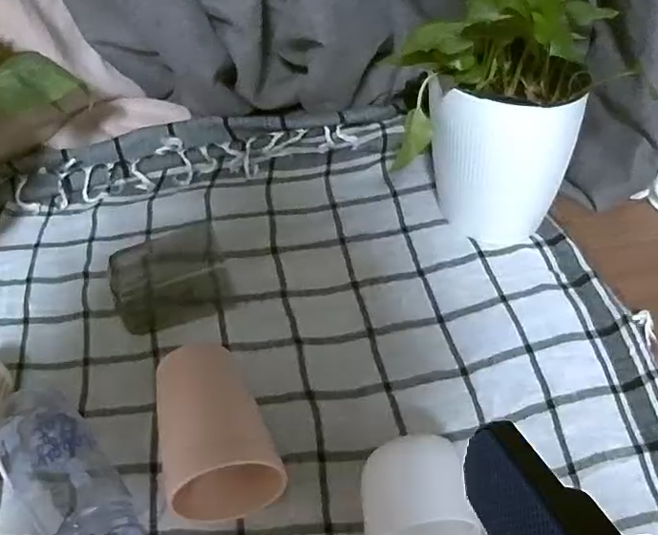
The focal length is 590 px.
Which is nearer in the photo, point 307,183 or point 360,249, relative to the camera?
point 360,249

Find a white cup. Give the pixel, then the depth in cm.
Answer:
[416,498], 31.1 cm

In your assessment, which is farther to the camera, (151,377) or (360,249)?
(360,249)

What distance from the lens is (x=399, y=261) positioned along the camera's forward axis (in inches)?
20.57

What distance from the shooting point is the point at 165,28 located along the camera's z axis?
51.6 centimetres

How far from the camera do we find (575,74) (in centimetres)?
43.5

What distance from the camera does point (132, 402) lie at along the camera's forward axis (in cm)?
42.2

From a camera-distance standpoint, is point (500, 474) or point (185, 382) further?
point (185, 382)

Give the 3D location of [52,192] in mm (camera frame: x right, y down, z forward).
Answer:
(-300, -83, 589)

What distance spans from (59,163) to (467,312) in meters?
0.450

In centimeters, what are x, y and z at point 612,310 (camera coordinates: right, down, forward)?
(24.5, 3.7, 46.2)

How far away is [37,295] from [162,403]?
22.2 centimetres

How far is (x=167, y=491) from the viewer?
1.058 feet

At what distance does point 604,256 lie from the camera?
1.717ft

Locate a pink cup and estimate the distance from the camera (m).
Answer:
(215, 433), 0.332 m

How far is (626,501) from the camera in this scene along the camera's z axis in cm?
35.1

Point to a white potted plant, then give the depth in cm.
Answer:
(501, 156), 45.6 cm

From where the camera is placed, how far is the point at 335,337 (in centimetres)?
46.5

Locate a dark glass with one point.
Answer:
(173, 286)

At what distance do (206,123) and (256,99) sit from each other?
0.060 metres

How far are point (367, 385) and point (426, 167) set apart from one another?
0.904 ft
